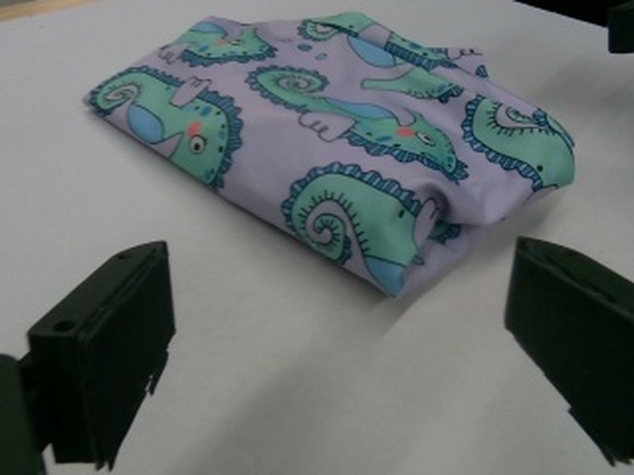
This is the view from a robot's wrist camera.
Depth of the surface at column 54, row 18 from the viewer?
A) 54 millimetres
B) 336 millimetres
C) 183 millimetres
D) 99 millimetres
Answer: B)
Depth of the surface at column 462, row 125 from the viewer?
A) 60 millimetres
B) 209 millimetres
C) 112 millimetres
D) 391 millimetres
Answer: B)
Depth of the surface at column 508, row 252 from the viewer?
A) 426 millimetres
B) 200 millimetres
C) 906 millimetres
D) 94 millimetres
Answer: B)
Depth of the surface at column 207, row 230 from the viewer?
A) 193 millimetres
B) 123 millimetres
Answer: A)
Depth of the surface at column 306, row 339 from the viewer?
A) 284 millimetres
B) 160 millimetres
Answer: B)
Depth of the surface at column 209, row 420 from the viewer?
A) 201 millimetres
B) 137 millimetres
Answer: B)
